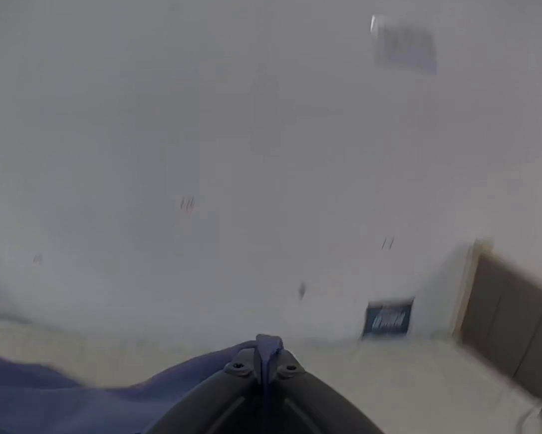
1. From where this photo was taken, how far away is the spot at pixel (188,170)? Tell me briefly.
Approximately 785 mm.
2. what is distance between the spot at pixel (108,91) and the spot at pixel (359,29)
Tell me briefly.
My estimate is 781 mm.
3. Work out how far the spot at pixel (36,138) is from the camera's viewpoint. Tell me briefly.
The depth is 746 mm.
4. What is the Euclidean distance between the spot at pixel (56,92) and the spot at pixel (188,170)? Tell me briefly.
approx 564 mm
5. Tell me the distance from the camera to the spot at pixel (56,92). Tell me briefly.
The spot at pixel (56,92) sits about 715 mm away.
6. Tell me if the spot at pixel (192,63) is nearer to the camera than 1000 mm. (Y/N)
Y
